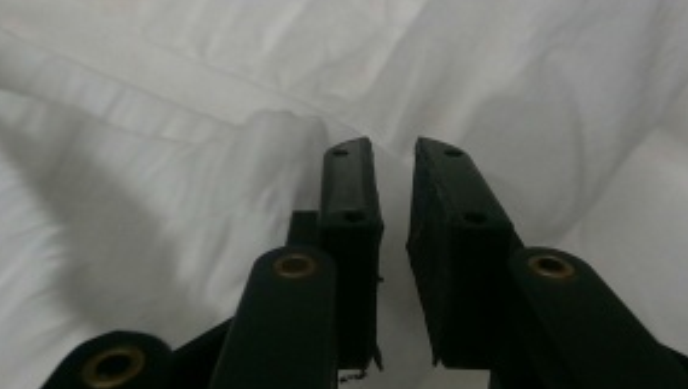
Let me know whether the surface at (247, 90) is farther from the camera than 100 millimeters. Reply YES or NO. YES
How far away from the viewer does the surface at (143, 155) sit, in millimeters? I'd estimate 156 millimeters.
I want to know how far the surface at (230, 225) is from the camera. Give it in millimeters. 127 millimeters or so.
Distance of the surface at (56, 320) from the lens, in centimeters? Close to 12.0 centimeters.
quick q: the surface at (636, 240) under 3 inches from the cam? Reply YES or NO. NO
